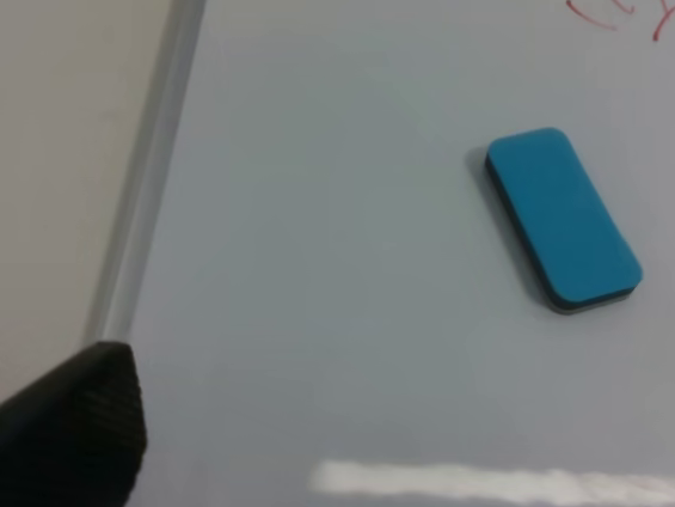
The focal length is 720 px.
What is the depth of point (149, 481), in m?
0.323
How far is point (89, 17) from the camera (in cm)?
50.9
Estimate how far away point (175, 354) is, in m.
0.360
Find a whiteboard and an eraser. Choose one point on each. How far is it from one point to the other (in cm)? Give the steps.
Whiteboard: at (341, 309), depth ≈ 38.0 cm
Eraser: at (585, 264), depth ≈ 38.0 cm
Offset across the image ≈ 13.0 cm
Depth offset = 38.0 - 38.0 = 0.0 cm
Distance = √(offset across the image² + depth offset²) = √(13.0² + 0.0²) = 13.0 cm
